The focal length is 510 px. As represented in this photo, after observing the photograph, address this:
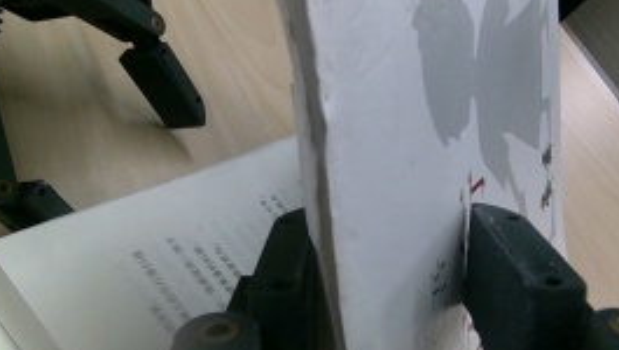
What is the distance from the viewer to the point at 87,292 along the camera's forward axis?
0.16m

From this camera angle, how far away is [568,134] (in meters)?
0.39

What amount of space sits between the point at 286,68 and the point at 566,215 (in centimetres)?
20.9

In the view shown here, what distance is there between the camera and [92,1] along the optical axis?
18.4cm

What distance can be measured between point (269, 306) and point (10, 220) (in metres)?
0.13

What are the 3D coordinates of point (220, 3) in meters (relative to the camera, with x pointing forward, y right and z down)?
(0.315, -0.051, -0.101)

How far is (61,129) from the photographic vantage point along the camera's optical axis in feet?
0.75

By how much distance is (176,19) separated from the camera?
29.2cm

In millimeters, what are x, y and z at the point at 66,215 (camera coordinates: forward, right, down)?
(170, -78, 14)

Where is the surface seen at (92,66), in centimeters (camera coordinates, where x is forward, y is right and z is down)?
(25.3, -10.2, -5.1)

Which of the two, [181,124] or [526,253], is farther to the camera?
[181,124]

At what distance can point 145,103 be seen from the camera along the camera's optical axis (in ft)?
0.83

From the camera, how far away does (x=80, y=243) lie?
16.5cm

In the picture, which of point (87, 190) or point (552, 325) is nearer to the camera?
point (552, 325)

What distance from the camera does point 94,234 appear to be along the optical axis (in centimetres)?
16.9

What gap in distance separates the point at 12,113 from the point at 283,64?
0.465ft

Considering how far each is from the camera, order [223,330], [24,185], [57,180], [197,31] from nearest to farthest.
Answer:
[223,330] < [24,185] < [57,180] < [197,31]

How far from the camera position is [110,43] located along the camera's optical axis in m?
0.27

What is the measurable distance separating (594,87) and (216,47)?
35.5 cm

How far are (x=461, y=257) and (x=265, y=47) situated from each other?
0.23 metres

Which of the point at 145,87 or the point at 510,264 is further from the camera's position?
the point at 145,87

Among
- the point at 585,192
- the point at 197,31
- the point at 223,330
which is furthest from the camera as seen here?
the point at 585,192

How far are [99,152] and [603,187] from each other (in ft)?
1.13
